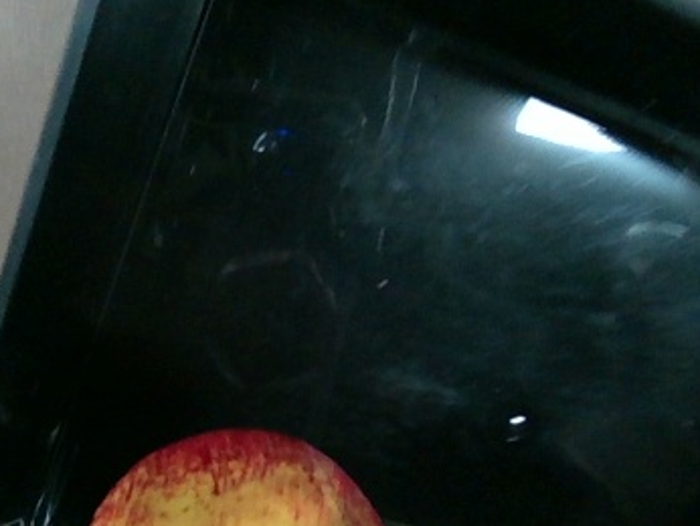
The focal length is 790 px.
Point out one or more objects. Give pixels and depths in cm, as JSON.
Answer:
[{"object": "box floor", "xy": [429, 300], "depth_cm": 27.1}]

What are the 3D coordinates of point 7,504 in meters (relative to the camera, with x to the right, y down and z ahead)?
(-0.105, 0.074, 0.225)

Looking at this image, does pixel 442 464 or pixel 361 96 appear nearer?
pixel 361 96

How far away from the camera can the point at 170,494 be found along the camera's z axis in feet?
0.473

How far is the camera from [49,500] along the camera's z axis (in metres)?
0.273

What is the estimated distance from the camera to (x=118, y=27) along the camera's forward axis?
6.81 inches

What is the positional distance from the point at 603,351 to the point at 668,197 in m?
0.055

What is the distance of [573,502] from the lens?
29.0 cm

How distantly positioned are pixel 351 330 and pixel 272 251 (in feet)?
0.127

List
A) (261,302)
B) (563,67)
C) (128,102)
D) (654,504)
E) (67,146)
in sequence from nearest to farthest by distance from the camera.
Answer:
1. (67,146)
2. (128,102)
3. (563,67)
4. (261,302)
5. (654,504)

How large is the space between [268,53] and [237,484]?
0.152 metres

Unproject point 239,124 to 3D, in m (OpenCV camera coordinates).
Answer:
(-0.036, -0.044, 0.257)

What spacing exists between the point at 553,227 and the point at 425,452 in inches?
3.53

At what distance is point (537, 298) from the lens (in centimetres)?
27.4

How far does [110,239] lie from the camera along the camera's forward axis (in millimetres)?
247

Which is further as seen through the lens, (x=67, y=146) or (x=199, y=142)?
(x=199, y=142)

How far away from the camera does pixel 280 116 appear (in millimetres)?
257

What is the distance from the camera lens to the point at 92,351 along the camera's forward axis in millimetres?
265
